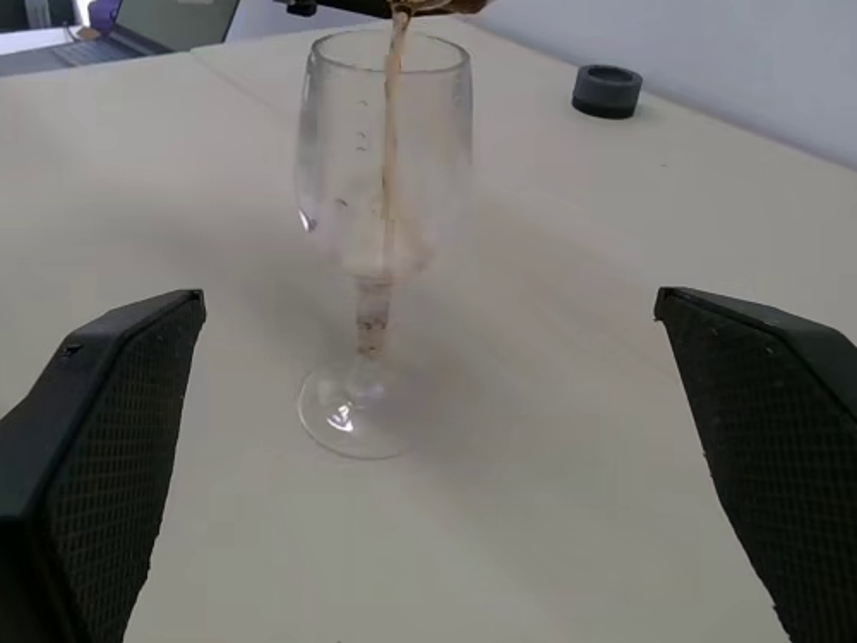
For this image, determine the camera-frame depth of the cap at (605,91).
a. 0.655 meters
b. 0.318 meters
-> a
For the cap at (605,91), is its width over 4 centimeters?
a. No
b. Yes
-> b
